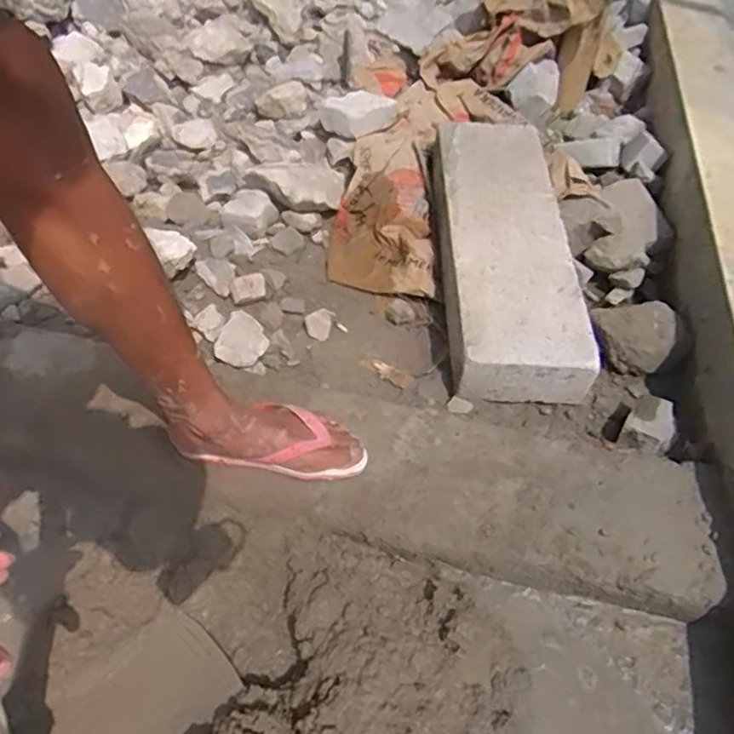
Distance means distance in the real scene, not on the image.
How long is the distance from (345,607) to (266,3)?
1.372 meters

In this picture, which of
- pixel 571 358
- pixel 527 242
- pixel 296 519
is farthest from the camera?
pixel 527 242

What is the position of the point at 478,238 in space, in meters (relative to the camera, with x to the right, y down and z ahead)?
(0.182, -0.209, 1.021)

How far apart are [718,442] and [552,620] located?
35.2 cm

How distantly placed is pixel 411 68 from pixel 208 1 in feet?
1.707

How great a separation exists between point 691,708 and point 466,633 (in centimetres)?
27.0

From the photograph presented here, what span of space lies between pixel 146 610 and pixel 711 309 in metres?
0.930

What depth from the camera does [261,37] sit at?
146.2 centimetres

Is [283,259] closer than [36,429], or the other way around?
[36,429]

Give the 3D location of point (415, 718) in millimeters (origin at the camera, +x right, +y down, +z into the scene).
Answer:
(48, 345, 616)

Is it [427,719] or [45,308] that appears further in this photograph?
[45,308]

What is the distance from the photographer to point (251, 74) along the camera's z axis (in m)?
1.458

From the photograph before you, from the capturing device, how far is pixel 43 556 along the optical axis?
0.826 metres

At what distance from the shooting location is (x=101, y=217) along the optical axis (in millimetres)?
513

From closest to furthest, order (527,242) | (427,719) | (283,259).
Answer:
(427,719), (527,242), (283,259)

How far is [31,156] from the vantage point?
45.1cm

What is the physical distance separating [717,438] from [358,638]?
1.890 feet

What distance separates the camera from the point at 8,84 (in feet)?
1.373

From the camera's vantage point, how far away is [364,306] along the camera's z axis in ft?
3.586

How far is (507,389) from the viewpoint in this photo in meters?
0.926

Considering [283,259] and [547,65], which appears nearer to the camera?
[283,259]

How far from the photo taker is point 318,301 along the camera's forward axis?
3.590 feet

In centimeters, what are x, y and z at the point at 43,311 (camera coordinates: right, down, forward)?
(-53.5, -9.2, 103.7)
